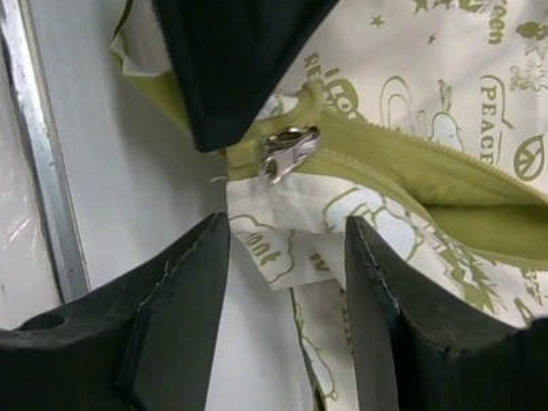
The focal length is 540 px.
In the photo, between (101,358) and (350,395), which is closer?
(101,358)

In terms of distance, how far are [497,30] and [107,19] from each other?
20.5 cm

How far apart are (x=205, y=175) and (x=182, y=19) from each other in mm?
113

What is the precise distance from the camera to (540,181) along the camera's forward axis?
0.330 metres

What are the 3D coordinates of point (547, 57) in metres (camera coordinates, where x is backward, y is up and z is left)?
(-0.304, 0.089, -0.164)

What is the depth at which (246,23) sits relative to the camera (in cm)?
12.5

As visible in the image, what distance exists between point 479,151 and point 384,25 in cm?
10.5

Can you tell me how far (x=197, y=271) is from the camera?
0.112 metres

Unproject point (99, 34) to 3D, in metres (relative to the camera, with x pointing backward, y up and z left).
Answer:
(-0.206, 0.067, 0.068)

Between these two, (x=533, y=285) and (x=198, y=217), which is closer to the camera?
(x=198, y=217)

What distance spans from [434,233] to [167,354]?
0.428 ft

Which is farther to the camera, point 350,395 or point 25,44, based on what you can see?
point 350,395

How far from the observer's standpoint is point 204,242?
12.1cm

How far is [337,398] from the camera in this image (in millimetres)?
247

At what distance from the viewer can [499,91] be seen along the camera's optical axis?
30.2 cm

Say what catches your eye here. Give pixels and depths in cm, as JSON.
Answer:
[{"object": "metal rail", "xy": [22, 69], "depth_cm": 19.3}]

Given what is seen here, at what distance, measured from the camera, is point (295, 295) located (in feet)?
0.785

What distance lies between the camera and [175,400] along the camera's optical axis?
0.320 ft
